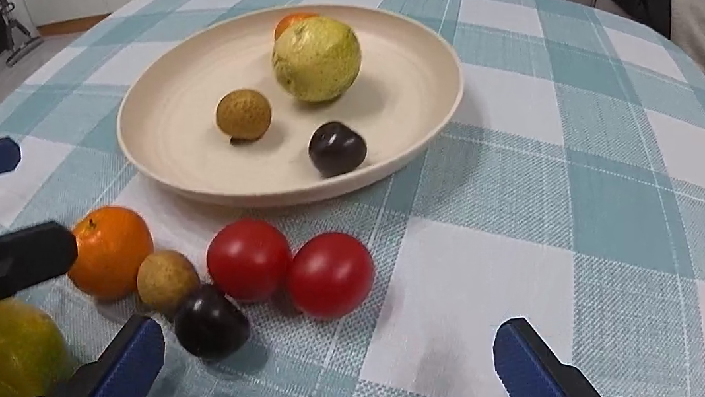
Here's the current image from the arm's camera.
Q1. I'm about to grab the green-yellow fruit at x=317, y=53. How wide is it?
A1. approx. 4.7 cm

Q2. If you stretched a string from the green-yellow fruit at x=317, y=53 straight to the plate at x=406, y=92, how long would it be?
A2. approx. 6.3 cm

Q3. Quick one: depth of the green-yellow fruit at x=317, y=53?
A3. approx. 19.2 cm

